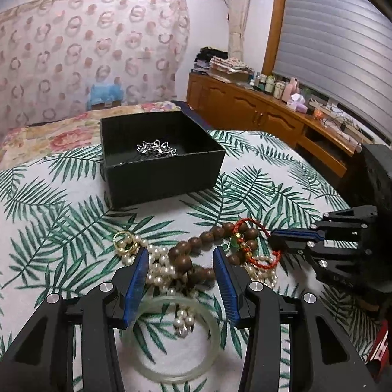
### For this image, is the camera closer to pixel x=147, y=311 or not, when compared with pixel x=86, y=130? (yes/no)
yes

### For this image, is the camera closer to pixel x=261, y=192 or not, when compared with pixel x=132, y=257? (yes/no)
no

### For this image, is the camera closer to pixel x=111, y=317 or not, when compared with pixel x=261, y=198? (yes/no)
yes

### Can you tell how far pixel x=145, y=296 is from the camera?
13.0 centimeters from the camera.

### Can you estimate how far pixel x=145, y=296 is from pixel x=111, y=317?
They're about 8.0 centimeters apart.

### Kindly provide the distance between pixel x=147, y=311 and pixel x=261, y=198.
My estimate is 19.5 centimeters.

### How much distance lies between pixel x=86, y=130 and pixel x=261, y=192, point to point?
Roughly 105.6 centimeters in a straight line.

